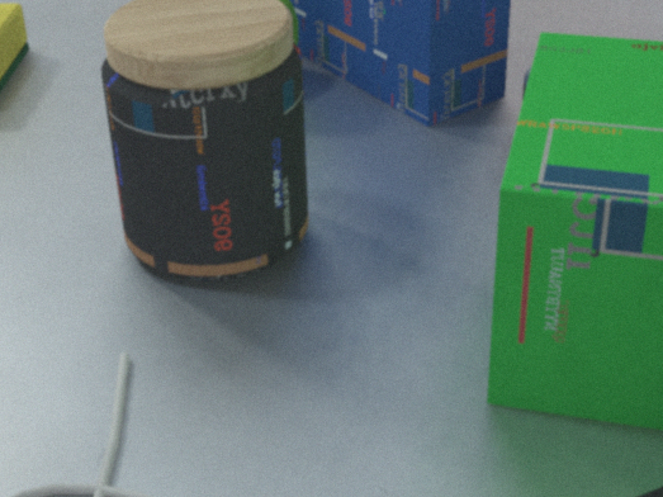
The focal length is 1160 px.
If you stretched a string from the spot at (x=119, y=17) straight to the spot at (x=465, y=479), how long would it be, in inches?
9.3 inches.
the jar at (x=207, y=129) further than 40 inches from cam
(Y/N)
N.
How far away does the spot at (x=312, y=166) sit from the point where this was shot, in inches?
23.3 inches.
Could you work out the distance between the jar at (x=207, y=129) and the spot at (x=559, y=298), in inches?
6.1 inches.
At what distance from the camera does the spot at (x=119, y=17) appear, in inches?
19.0 inches.
